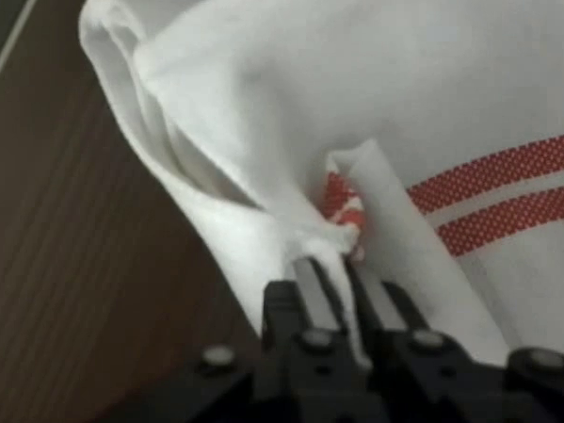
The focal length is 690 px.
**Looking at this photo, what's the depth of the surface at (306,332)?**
The distance between the camera and the surface at (306,332) comes out to 0.134 meters.

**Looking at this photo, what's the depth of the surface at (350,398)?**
The distance between the camera and the surface at (350,398) comes out to 0.105 meters.

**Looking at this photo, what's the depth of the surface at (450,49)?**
The distance between the camera and the surface at (450,49) comes out to 0.188 meters.

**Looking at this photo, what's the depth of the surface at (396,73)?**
The distance between the camera and the surface at (396,73) comes out to 0.186 meters.

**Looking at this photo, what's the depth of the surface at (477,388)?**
The distance between the camera and the surface at (477,388) comes out to 0.116 meters.

